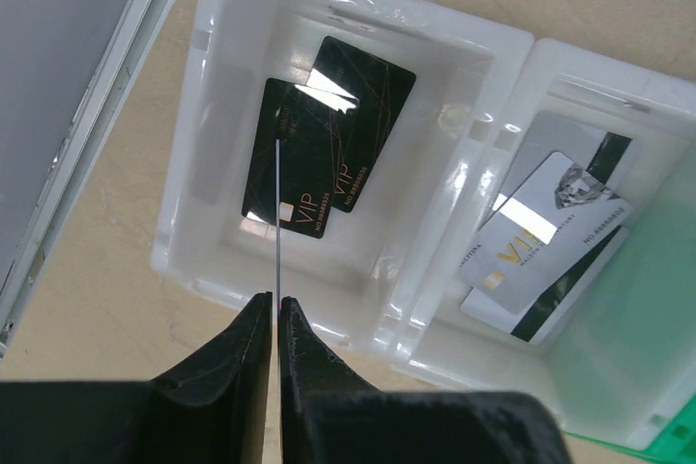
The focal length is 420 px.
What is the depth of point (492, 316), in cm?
25.5
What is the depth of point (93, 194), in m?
0.286
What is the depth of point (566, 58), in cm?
13.9
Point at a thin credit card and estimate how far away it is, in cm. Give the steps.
Pixel: (307, 115)
Edges: (279, 214), (313, 89)
Size in the image = √((313 - 279)² + (214 - 89)²) = 130 px
True size ≈ 7.6 cm
Distance from the camera = focal length × true size / size in the image = 420 × 7.6 / 130 = 24.6 cm
